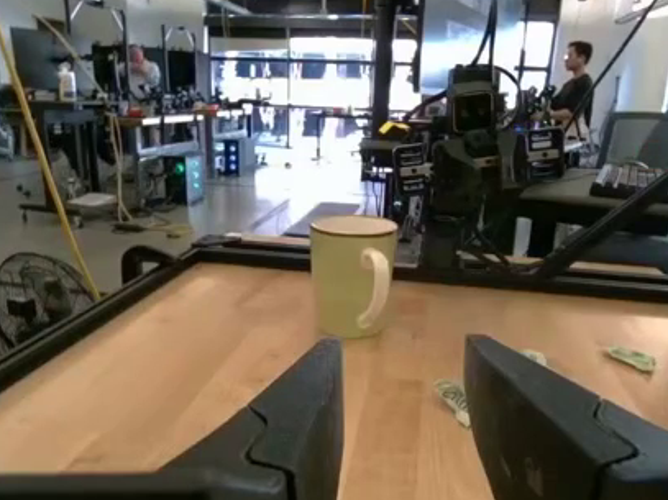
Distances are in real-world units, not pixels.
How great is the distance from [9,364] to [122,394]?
10.9 centimetres

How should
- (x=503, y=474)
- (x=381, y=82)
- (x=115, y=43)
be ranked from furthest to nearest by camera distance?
(x=115, y=43) → (x=381, y=82) → (x=503, y=474)

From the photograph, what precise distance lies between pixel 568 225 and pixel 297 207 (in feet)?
10.700

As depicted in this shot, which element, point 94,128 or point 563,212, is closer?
point 563,212

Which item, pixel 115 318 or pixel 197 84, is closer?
pixel 115 318

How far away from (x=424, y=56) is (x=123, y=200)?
12.680 ft

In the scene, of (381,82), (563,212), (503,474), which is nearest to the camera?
(503,474)

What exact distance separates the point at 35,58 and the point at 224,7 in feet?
5.470

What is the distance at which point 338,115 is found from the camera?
486.3 cm

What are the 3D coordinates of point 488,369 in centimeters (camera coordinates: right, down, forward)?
(2.6, 2.0, 8.9)

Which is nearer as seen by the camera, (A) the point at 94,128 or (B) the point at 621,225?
(B) the point at 621,225

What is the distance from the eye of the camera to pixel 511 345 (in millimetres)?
568

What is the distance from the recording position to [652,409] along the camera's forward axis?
0.449 m

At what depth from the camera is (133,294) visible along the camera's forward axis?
0.654 metres

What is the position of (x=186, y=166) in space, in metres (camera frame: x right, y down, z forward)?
(-1.253, -0.712, 4.575)

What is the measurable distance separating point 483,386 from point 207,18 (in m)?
5.645

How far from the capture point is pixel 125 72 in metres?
4.319

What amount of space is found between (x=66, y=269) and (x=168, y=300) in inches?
50.93

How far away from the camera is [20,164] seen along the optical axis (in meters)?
5.395

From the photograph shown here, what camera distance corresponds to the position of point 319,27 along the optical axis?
491.1cm

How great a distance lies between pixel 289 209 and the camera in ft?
14.020

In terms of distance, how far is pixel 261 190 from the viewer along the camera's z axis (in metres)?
4.894

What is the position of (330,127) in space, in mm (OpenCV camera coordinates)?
(-26, -1139, 4947)
